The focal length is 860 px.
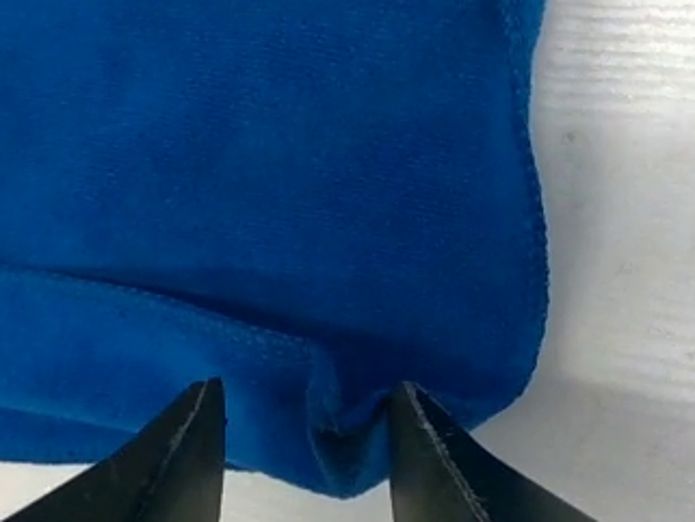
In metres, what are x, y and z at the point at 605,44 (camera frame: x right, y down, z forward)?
(0.049, -0.041, 0.167)

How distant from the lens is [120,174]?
0.193 metres

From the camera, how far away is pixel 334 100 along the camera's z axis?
176 mm

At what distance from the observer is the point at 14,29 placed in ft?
0.639

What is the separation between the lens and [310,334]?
185 millimetres

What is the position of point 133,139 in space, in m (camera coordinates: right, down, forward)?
(-0.048, -0.027, 0.191)

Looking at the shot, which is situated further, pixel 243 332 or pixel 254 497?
pixel 254 497

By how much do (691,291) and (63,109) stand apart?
0.459 feet

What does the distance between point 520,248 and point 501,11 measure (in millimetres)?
45

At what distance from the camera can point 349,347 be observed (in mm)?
183

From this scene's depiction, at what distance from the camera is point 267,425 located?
17.6 cm

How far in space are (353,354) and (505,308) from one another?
0.034m

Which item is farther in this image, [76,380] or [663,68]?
[76,380]

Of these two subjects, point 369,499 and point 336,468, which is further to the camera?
point 369,499

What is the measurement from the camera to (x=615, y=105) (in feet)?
0.551

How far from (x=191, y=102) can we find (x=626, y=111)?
0.089m

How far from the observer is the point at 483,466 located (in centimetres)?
10.1

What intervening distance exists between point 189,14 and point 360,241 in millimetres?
61

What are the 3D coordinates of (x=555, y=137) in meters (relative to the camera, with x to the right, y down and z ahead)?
(0.041, -0.024, 0.172)

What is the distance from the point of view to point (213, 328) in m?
0.180

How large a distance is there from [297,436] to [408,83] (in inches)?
2.94
